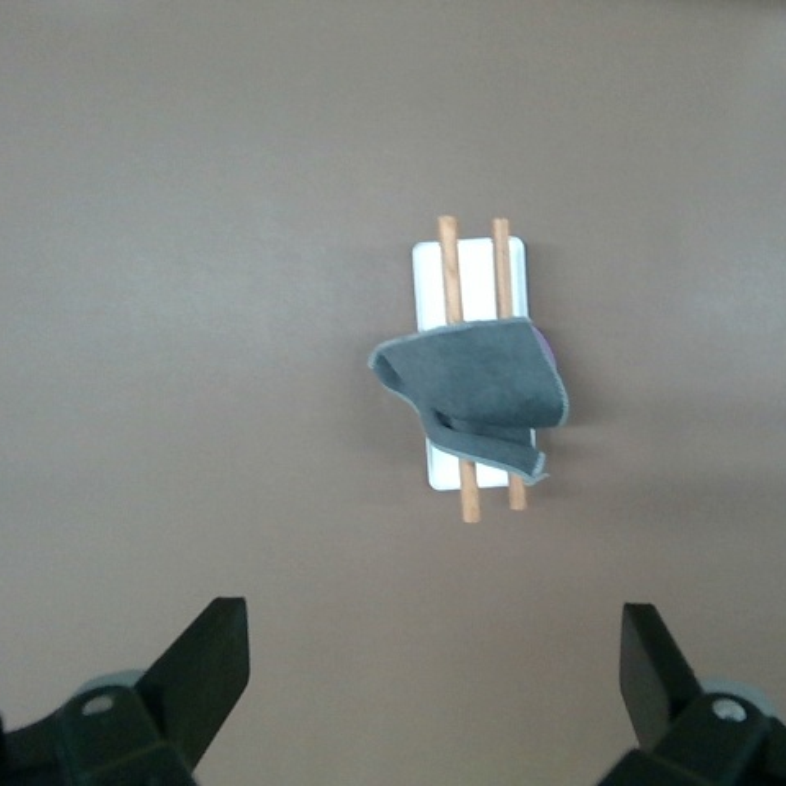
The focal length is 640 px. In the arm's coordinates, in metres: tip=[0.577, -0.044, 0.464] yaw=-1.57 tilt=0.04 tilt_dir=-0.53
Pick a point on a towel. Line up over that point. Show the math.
Towel: at (477, 379)
Where the gripper would land: (457, 438)
Error right in the picture ~ 0.018 m
Error up in the picture ~ 0.061 m
Picture right, in the arm's axes = (cos(yaw), sin(yaw)) = (cos(-1.57), sin(-1.57)) = (0.001, -1.000)
Picture up, in the arm's axes = (-sin(yaw), cos(yaw)) = (1.000, 0.001)
Move = error right * picture right + error up * picture up = 0.018 * (0.001, -1.000) + 0.061 * (1.000, 0.001) = (0.061, -0.018) m
Goal = tip + move = (0.577, -0.044) + (0.061, -0.018) = (0.638, -0.062) m
Length of the move = sqrt(0.061**2 + (-0.018)**2) = 0.064 m
Already lined up (within 0.02 m)? 0.064 >= 0.02, so no
